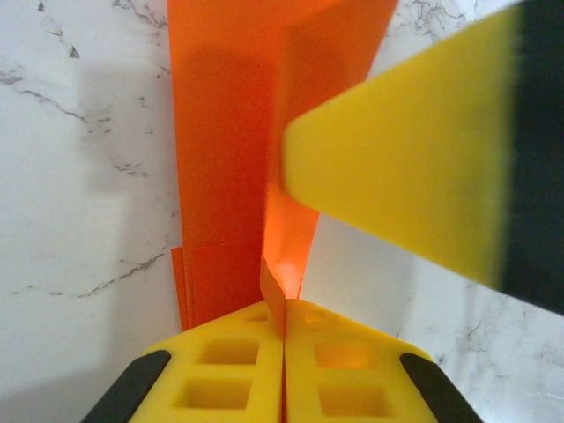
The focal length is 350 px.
the spot at pixel (354, 209) or the spot at pixel (173, 282) nearer camera: The spot at pixel (354, 209).
the spot at pixel (195, 246) or the spot at pixel (226, 389) nearer camera: The spot at pixel (226, 389).
camera range to the spot at pixel (59, 26): 0.074 meters.
